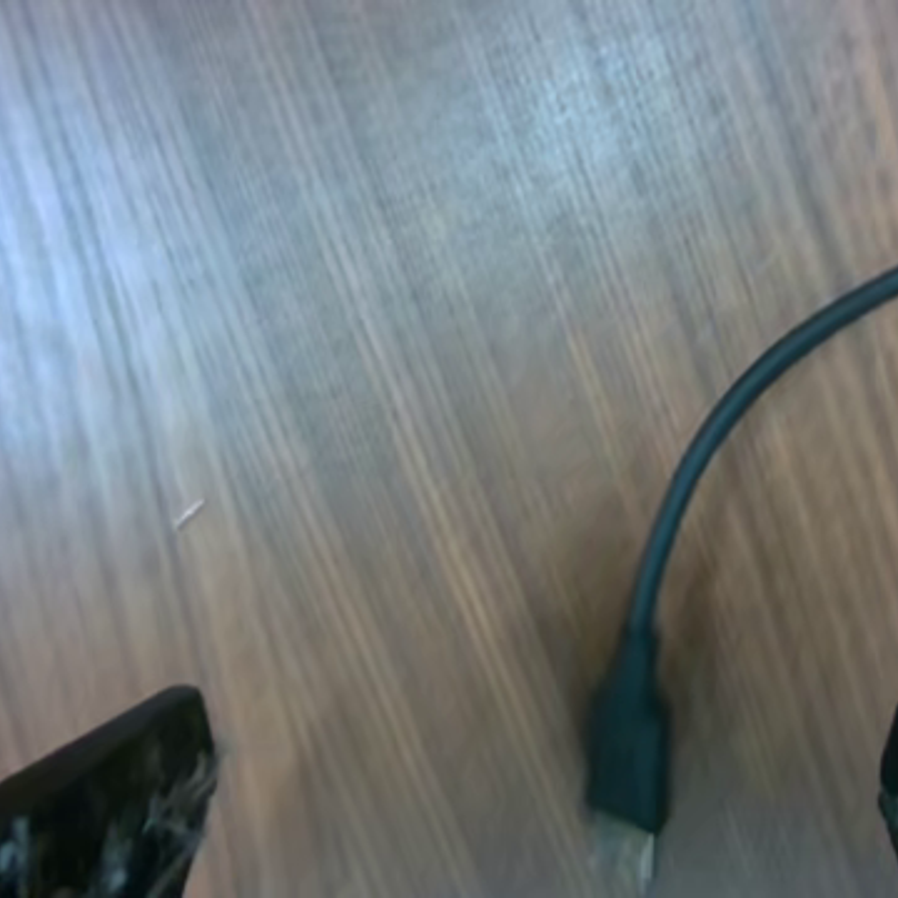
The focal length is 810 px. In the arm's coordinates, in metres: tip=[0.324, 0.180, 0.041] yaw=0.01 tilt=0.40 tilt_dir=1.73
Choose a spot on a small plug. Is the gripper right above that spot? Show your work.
Small plug: at (624, 739)
Where the gripper would land: (570, 616)
Offset right in the image ~ 0.011 m
Offset up in the image ~ -0.022 m
Image right, in the arm's axes = (cos(yaw), sin(yaw)) = (cos(0.01), sin(0.01)) = (1.000, 0.010)
Image up, in the arm's axes = (-sin(yaw), cos(yaw)) = (-0.010, 1.000)
Move = offset right * image right + offset up * image up = 0.011 * (1.000, 0.010) + (-0.022) * (-0.010, 1.000) = (0.011, -0.022) m
Goal = tip + move = (0.324, 0.180) + (0.011, -0.022) = (0.335, 0.158) m
Distance to move = sqrt(0.011**2 + (-0.022)**2) = 0.025 m
Lined up (within 0.02 m)? 0.025 >= 0.02, so no
